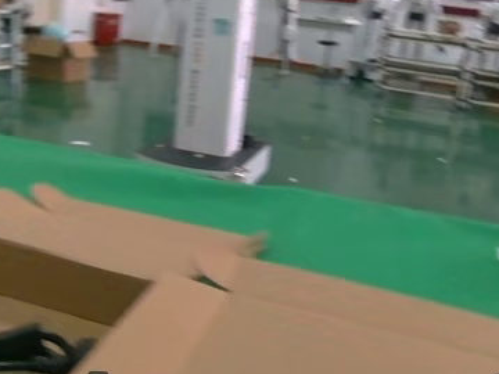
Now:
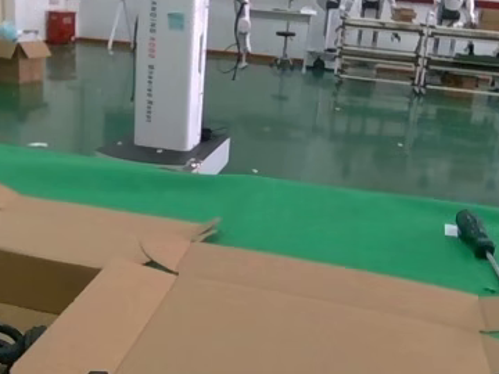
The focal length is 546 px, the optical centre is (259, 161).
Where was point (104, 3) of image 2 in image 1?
[150, 6]
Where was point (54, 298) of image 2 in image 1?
[103, 308]
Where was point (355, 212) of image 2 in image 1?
[406, 232]
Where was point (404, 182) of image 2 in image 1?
[443, 198]
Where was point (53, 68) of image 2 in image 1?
[97, 68]
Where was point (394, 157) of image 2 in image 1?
[434, 172]
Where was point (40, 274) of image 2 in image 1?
[90, 282]
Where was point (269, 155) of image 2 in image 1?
[307, 165]
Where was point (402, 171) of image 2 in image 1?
[442, 187]
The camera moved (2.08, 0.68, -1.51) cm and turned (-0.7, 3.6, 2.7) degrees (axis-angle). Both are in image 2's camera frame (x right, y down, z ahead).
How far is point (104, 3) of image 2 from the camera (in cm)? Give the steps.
Match in image 1: (150, 6)
Lens distortion: small
Without the rotation = (150, 6) rotated by (0.7, -3.6, -2.7) degrees = (106, 3)
Parallax in x = 106 - 104 = 2 px, too small to triangulate
Estimated depth ~ 700.2 cm
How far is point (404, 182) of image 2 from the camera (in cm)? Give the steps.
Match in image 1: (443, 198)
Lens distortion: small
Without the rotation = (443, 198) rotated by (0.7, -3.6, -2.7) degrees = (407, 183)
Parallax in x = 407 - 404 = 3 px, too small to triangulate
Estimated depth ~ 332.2 cm
